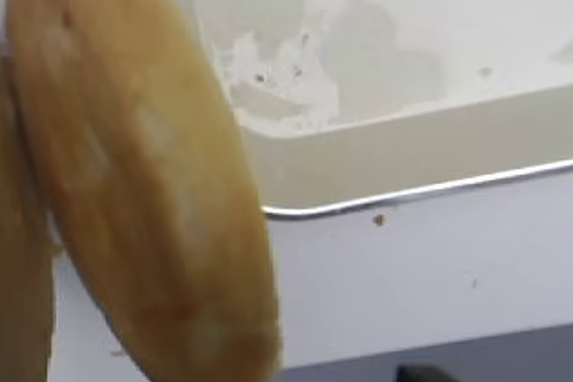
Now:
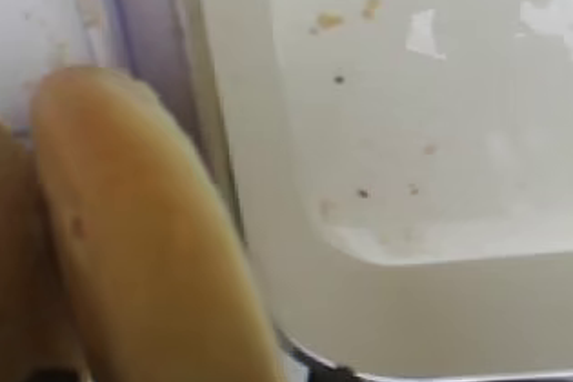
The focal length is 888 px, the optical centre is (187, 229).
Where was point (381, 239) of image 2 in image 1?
[278, 116]
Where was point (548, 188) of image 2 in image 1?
[397, 62]
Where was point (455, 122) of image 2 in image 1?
[323, 13]
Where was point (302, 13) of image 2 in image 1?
out of view
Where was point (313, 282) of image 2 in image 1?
hidden
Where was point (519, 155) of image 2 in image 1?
[373, 36]
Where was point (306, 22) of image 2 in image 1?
out of view
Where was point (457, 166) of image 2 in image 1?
[329, 49]
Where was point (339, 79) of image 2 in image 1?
out of view
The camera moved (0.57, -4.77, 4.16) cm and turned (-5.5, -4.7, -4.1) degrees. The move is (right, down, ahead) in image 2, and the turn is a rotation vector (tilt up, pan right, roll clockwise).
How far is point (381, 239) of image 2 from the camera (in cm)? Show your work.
Match in image 1: (278, 116)
Lens distortion: small
With the camera's turn undone = (278, 116) rotated by (5.5, 4.7, 4.1) degrees = (366, 36)
Disparity in y = 36 - 239 = -203 px
Pixels from centre = 36 - 229 = -193 px
Depth = (focal length * move down - pixels from centre * move ahead) / disparity = (888 * (-4.77) - (-193) * 4.16) / (-203) = (-4235.76 - (-802.88)) / (-203) = -3432.88 / (-203) = 16.9 cm
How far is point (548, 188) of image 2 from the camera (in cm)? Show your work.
Match in image 1: (397, 62)
Lens distortion: small
With the camera's turn undone = (397, 62) rotated by (5.5, 4.7, 4.1) degrees = (497, -14)
Disparity in y = -14 - 188 = -202 px
Pixels from centre = -14 - 229 = -243 px
Depth = (focal length * move down - pixels from centre * move ahead) / disparity = (888 * (-4.77) - (-243) * 4.16) / (-202) = (-4235.76 - (-1010.88)) / (-202) = -3224.88 / (-202) = 16.0 cm
